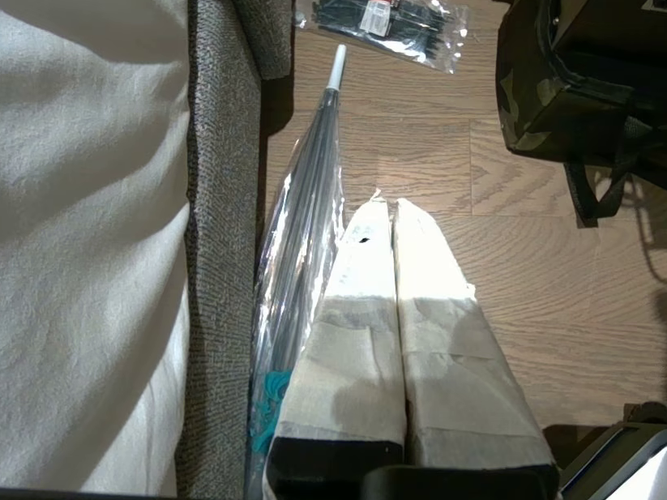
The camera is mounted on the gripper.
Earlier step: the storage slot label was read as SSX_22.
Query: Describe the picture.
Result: Two pale, wrapped gripper fingers point over a wood-look floor beside a grey upholstered edge with white fabric, with a folded clear umbrella, a plastic bag of black items and a dark camouflage-patterned bag nearby.
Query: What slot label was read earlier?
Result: SSX_22
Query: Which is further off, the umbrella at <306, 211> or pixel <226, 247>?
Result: the umbrella at <306, 211>
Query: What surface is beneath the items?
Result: A wood-look floor
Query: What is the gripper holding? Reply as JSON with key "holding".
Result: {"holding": null}
